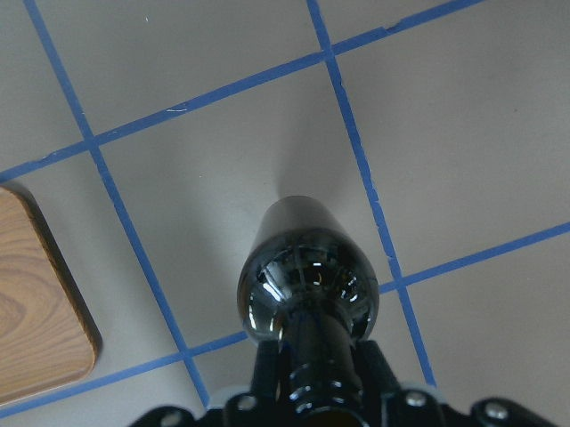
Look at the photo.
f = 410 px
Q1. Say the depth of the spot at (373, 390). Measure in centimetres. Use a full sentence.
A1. The distance between the lens and the spot at (373, 390) is 11.9 cm.

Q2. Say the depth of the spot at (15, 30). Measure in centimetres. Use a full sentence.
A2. The distance between the lens and the spot at (15, 30) is 38.0 cm.

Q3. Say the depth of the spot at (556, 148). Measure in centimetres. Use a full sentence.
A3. The distance between the lens and the spot at (556, 148) is 40.2 cm.

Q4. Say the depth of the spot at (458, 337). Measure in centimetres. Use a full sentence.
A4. The distance between the lens and the spot at (458, 337) is 44.5 cm.

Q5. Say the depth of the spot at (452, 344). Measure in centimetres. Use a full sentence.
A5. The distance between the lens and the spot at (452, 344) is 44.7 cm.

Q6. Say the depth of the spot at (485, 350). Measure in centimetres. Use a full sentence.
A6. The distance between the lens and the spot at (485, 350) is 44.9 cm.

